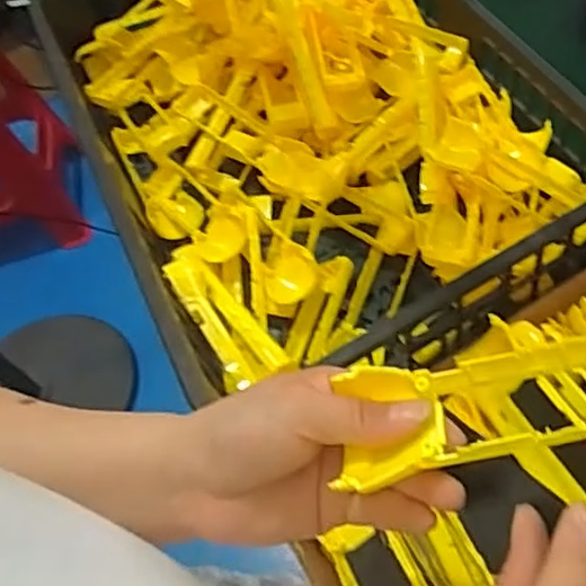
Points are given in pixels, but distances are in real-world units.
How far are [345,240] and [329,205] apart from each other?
43 millimetres

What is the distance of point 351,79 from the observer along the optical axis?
70.0 centimetres

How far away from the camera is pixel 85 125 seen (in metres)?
0.68

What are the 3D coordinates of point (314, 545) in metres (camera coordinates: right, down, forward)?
(0.020, 0.160, 0.497)

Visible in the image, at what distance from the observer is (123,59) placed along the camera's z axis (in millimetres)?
875

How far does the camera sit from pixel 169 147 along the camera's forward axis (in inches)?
30.36

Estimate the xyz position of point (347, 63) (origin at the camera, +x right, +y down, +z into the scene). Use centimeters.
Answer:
(6.1, -26.0, 74.1)

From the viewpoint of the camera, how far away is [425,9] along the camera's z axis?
759 millimetres

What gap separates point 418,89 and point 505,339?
0.30 metres

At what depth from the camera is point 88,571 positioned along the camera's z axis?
0.954 ft

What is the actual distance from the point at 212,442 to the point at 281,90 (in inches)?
22.93

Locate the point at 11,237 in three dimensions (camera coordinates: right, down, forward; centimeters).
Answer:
(-67.3, -16.2, 186.3)

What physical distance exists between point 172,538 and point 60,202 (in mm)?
1527

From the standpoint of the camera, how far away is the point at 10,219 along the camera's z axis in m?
1.86

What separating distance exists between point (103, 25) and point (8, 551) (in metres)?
0.72

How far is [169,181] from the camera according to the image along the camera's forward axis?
2.504 feet

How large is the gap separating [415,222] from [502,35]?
0.693ft

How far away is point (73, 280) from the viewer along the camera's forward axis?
6.167 feet
